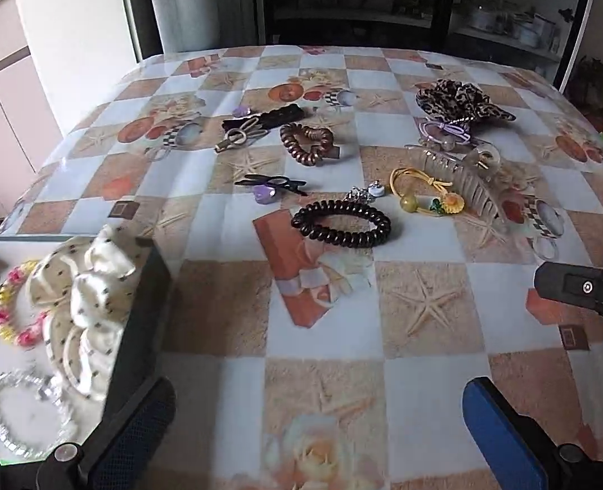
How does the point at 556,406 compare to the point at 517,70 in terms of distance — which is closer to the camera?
the point at 556,406

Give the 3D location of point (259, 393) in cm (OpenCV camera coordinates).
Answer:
(-2.3, 7.7, 16.9)

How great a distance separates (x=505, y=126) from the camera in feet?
1.13

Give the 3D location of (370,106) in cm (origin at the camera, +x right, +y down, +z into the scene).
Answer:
(7.5, -15.7, 36.1)

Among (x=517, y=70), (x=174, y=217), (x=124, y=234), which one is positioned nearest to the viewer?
(x=124, y=234)

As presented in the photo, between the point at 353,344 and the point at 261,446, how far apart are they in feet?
0.25

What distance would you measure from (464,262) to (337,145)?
156 millimetres

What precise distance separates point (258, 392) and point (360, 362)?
0.188 feet

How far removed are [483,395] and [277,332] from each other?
0.412 ft

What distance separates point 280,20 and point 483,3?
23.01 inches

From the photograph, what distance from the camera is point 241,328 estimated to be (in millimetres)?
194

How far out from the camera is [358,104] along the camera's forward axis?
36.4 centimetres

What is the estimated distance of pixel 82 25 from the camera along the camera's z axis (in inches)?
18.65

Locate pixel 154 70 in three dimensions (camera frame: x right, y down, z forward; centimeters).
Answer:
(-23.6, -28.4, 47.1)

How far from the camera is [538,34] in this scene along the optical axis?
734 mm

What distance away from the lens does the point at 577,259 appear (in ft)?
0.71

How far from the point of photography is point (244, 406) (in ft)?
0.54

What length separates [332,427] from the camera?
0.16 meters

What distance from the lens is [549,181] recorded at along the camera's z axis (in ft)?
0.91

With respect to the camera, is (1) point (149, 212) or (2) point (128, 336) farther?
(1) point (149, 212)

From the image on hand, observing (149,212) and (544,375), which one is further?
(149,212)

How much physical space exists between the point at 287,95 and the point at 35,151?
36.85 inches

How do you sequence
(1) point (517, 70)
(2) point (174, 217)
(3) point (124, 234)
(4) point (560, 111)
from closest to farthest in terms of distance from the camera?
(3) point (124, 234)
(2) point (174, 217)
(4) point (560, 111)
(1) point (517, 70)
